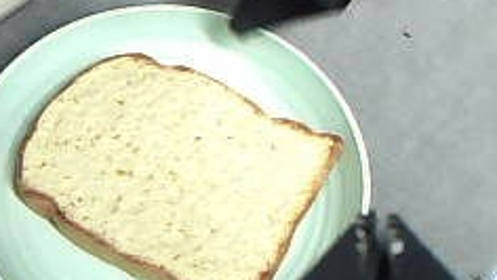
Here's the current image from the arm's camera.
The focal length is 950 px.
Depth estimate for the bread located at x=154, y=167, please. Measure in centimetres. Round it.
That's 49 cm.

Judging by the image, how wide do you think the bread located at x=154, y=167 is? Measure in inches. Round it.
6 in wide.

